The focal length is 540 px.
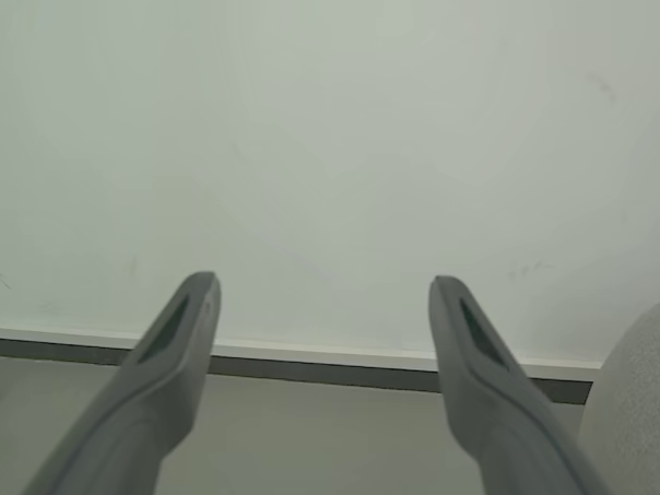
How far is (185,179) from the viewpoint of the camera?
71.9 cm

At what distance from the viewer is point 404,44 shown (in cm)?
58.2

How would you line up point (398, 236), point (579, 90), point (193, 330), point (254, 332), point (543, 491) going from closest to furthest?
1. point (543, 491)
2. point (193, 330)
3. point (579, 90)
4. point (398, 236)
5. point (254, 332)

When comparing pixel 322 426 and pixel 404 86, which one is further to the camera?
pixel 322 426

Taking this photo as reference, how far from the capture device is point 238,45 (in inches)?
24.50

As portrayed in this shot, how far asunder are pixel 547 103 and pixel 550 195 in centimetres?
10.7

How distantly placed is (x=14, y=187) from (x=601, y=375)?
2.637 ft

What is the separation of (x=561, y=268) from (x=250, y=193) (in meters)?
0.41

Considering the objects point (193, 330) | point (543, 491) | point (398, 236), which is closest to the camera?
point (543, 491)

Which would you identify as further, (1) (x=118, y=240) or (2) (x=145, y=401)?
(1) (x=118, y=240)

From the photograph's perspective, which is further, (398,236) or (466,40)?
(398,236)

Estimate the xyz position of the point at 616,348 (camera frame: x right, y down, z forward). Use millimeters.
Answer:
(240, 85, 443)

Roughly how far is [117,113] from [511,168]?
501 mm

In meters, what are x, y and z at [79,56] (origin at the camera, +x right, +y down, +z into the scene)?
(-0.318, -0.242, 0.672)

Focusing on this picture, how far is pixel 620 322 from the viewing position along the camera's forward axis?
0.67 metres

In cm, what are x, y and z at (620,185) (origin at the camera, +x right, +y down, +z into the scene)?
(32.6, -7.0, 59.9)

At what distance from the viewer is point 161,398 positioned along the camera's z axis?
8.1 cm

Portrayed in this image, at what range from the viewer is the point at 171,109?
677 mm

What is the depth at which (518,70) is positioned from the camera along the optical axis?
1.865 ft

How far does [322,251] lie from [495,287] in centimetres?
23.2

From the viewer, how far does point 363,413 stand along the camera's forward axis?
772mm

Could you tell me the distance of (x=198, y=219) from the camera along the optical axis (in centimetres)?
74.3
